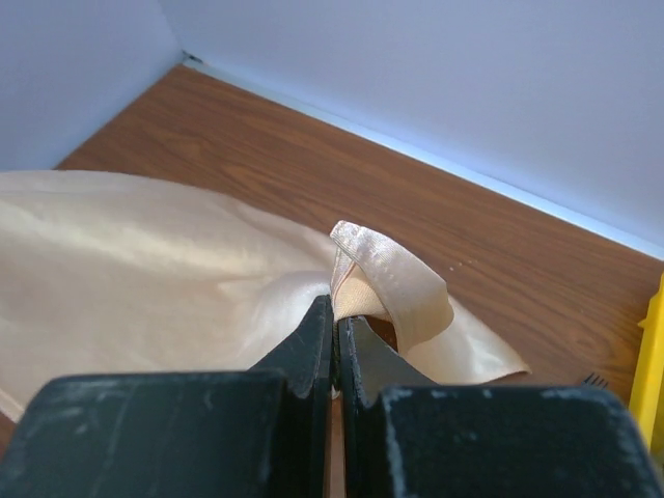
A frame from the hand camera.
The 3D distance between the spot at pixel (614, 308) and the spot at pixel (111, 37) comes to 90.6 centimetres.
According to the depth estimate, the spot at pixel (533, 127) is 50.9 centimetres from the camera.
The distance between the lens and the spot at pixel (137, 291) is 49.2 centimetres.
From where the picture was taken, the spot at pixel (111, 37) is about 72.7 centimetres away.
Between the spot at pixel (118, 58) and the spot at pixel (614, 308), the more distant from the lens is the spot at pixel (118, 58).
